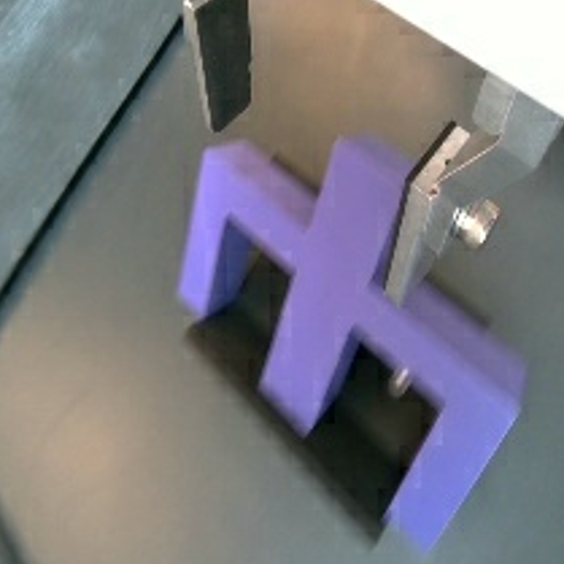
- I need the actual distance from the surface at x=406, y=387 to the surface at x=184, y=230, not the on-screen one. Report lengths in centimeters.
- Approx. 15.7 cm
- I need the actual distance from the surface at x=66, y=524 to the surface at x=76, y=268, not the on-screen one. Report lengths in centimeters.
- Approx. 12.4 cm
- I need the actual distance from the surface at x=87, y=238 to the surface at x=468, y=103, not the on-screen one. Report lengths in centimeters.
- Approx. 26.0 cm
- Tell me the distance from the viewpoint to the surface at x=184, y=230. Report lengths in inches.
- Approx. 11.0 in
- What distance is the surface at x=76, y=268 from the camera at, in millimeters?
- Approx. 292 mm
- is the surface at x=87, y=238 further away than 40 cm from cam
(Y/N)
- N
